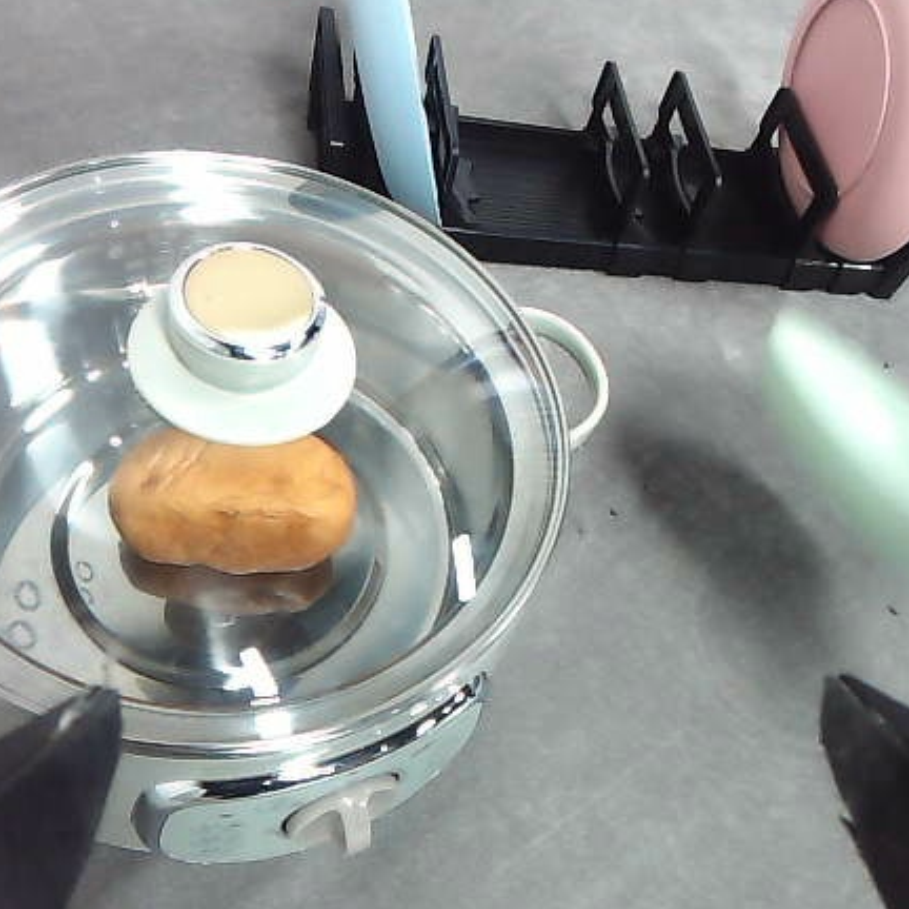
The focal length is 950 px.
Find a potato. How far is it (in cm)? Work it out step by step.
Location: (240, 510)
Endpoints: (109, 496), (353, 510)
Size in the image = sqrt((353 - 109)^2 + (510 - 496)^2) = 244 px
Real size: about 9.2 cm
Depth = focal length * real size / size in the image = 950 * 9.2 / 244 = 35.8 cm
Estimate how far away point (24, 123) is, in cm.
56.9
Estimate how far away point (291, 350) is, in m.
0.29
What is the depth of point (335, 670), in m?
0.40
